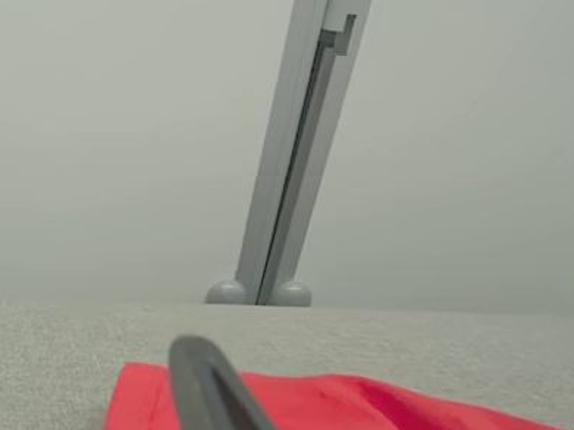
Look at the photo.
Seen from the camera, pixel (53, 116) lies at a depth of 63.0 cm.
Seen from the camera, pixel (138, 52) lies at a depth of 63.5 cm.
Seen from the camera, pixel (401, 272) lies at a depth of 82.2 cm.
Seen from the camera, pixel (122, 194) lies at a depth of 68.0 cm.
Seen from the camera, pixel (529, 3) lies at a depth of 74.1 cm.
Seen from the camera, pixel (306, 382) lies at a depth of 29.2 cm.
